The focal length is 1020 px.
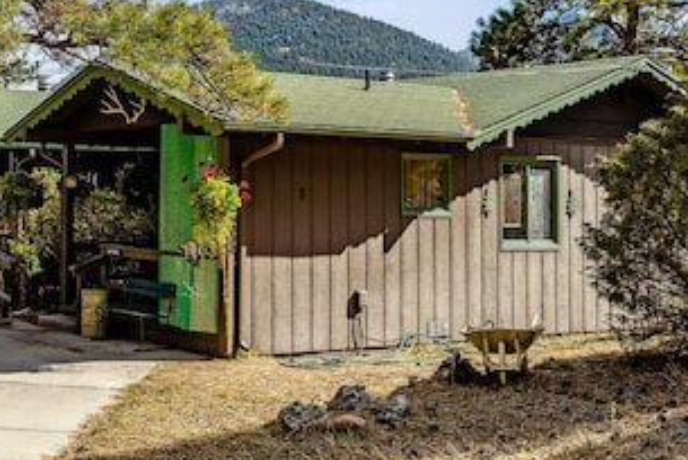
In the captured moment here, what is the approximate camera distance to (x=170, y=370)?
31.7 feet

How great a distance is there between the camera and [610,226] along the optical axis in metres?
9.43

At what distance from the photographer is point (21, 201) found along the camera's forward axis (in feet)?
46.0

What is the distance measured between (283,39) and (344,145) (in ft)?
50.0

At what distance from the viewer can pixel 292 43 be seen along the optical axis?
84.7 ft

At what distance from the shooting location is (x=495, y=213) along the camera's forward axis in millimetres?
12661

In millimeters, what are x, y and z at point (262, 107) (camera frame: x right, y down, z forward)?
(-749, -1123, 9285)

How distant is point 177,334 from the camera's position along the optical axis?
1118 centimetres

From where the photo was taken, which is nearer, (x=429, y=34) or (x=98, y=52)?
(x=98, y=52)

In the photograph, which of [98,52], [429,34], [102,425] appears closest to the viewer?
[102,425]

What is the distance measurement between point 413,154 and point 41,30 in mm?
4603

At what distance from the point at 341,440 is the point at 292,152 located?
456 centimetres

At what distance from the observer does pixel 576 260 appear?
13.4m

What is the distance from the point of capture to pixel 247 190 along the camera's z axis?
10245 millimetres

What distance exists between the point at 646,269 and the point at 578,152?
447cm

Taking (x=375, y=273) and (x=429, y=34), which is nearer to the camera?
(x=375, y=273)

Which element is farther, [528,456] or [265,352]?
[265,352]

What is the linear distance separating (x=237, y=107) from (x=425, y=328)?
4.02 meters

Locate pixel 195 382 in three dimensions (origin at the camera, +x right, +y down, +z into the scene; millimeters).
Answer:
(-1346, 1377, 9079)

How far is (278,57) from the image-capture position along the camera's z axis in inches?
664

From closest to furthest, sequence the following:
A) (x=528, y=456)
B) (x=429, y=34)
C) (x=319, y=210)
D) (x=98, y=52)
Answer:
(x=528, y=456) → (x=98, y=52) → (x=319, y=210) → (x=429, y=34)

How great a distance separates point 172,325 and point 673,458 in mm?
6492

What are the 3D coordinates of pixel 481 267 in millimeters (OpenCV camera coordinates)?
(1631, 451, 12527)
